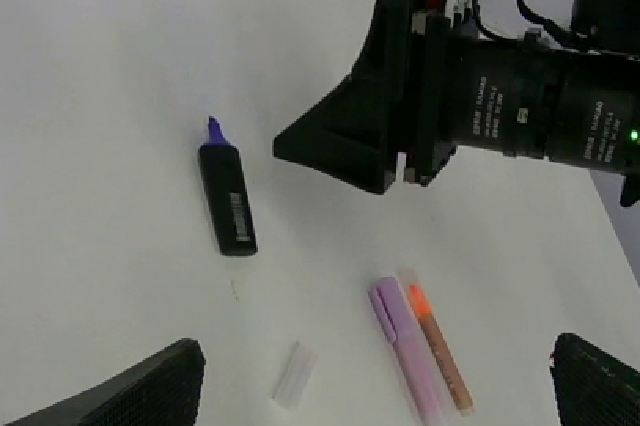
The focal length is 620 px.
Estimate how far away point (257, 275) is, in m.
0.389
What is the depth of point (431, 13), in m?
0.287
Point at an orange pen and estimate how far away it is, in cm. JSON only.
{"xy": [419, 301], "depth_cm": 47.2}
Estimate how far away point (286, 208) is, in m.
0.431
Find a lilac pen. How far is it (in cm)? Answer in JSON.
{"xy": [387, 294], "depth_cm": 43.9}
